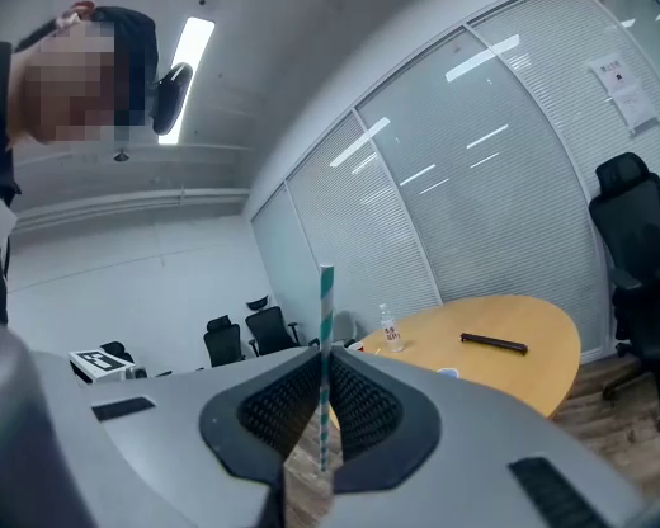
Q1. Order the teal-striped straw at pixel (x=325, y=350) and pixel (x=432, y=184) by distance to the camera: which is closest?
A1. teal-striped straw at pixel (x=325, y=350)

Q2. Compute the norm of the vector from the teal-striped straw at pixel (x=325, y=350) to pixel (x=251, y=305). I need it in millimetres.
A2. 2882

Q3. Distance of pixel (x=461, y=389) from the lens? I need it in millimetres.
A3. 64

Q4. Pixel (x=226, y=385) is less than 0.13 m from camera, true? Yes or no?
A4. Yes.

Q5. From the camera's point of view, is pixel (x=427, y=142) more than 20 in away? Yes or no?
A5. Yes.

